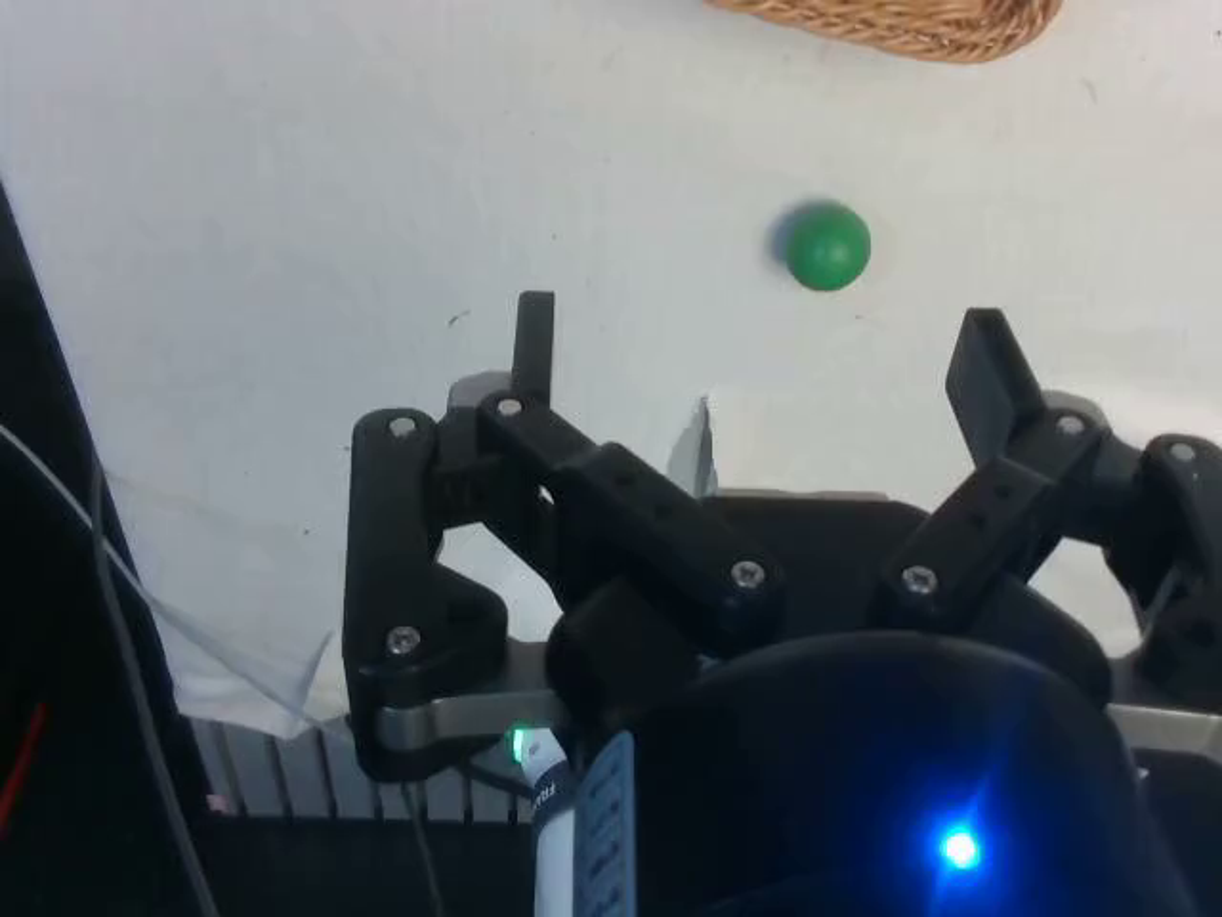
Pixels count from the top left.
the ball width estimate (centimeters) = 4.1
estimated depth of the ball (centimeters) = 57.6
